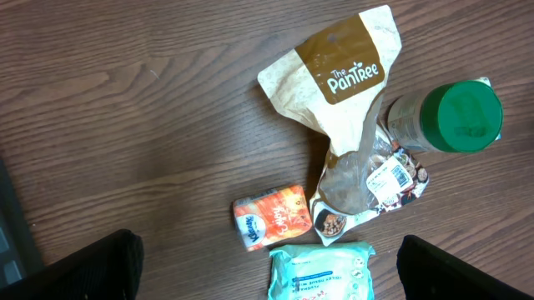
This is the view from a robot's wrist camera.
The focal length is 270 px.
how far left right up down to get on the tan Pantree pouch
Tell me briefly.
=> Jog 4.8cm right and 2.1cm up.
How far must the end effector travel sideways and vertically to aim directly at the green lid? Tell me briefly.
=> Go 17.5cm right and 0.1cm up.
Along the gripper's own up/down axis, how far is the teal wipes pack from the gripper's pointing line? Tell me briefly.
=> That's 17.5cm down, gripper frame.
